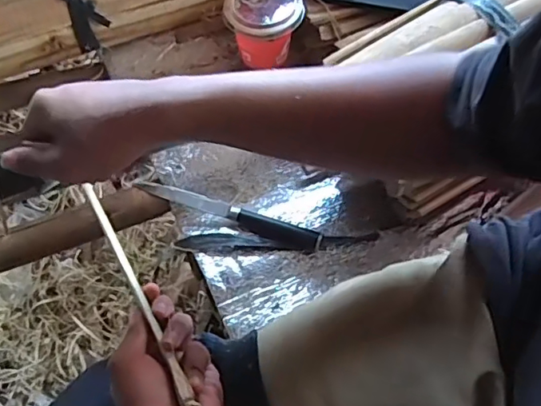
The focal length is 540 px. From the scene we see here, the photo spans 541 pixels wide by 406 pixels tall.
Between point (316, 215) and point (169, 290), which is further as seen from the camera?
point (169, 290)

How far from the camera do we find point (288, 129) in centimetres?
39.6

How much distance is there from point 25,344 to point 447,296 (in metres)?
0.852

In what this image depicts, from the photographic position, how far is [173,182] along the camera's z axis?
64.6 centimetres

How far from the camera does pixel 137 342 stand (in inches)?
16.05

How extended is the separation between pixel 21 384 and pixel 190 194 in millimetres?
610

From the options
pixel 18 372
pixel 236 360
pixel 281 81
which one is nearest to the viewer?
pixel 281 81

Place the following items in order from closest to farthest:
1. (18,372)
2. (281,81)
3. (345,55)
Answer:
(281,81) → (345,55) → (18,372)

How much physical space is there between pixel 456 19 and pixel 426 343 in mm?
374

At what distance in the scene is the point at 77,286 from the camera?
3.501ft

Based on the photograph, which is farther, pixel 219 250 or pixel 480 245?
pixel 219 250

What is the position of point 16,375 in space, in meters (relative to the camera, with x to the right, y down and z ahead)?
(-0.473, 0.320, 0.974)

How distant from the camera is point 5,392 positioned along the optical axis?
96.7 centimetres

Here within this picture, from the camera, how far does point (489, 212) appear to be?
2.165 ft

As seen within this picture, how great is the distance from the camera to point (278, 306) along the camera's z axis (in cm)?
58.6

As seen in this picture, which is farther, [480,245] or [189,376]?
[480,245]

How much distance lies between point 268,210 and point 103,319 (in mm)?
564

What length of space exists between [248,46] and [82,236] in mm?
302

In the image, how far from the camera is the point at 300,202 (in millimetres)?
656

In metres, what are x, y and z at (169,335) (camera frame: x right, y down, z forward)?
(-0.077, 0.100, 0.404)

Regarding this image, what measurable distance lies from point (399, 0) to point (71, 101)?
490 millimetres

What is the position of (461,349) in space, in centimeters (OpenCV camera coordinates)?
(13.0, 10.0, 38.0)

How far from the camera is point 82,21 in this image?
665mm
